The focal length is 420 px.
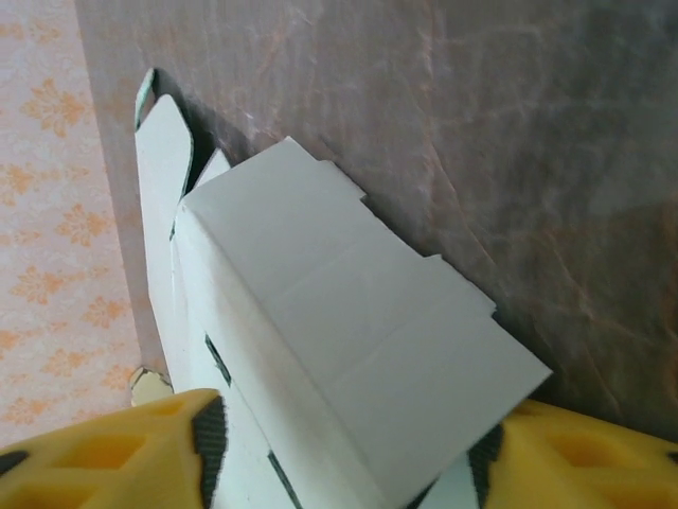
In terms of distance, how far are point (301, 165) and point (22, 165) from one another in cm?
46.0

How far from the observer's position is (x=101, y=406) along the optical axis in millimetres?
672

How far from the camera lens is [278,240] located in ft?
0.344

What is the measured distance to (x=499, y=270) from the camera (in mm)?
86

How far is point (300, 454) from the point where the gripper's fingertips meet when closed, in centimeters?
1.7

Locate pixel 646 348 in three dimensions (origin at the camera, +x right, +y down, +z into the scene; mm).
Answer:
(50, 16, 67)

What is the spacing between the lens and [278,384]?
0.316ft

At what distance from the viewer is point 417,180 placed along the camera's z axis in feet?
0.323

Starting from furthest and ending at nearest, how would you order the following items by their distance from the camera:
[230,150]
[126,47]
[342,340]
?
[126,47]
[230,150]
[342,340]

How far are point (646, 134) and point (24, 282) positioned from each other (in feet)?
2.029

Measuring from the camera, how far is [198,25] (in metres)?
0.177

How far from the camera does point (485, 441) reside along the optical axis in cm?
8.2

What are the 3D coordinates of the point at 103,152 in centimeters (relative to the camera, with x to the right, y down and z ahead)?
(-27.1, -11.2, 46.4)

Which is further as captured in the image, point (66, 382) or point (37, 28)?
point (66, 382)

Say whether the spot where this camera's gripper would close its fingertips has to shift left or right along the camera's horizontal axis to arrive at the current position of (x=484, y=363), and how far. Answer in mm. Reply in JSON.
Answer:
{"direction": "right", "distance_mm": 28}

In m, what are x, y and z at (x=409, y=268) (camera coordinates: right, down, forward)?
(0.015, 0.004, 0.097)

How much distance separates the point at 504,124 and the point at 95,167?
0.517m

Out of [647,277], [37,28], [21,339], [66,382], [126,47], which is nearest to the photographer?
[647,277]

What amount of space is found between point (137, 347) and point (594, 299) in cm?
70.2

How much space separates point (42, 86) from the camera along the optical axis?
0.411 meters

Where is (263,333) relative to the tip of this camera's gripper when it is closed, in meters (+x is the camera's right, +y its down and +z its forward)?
(-0.019, -0.016, 0.002)

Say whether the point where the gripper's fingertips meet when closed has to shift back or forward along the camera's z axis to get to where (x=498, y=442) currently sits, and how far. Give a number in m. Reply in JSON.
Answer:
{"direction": "back", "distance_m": 0.018}

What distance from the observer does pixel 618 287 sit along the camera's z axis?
6.8cm

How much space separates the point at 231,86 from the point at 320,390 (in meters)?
0.131

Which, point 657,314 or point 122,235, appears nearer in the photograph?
point 657,314

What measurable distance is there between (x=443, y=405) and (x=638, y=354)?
34 millimetres

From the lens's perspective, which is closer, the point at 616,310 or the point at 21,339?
the point at 616,310
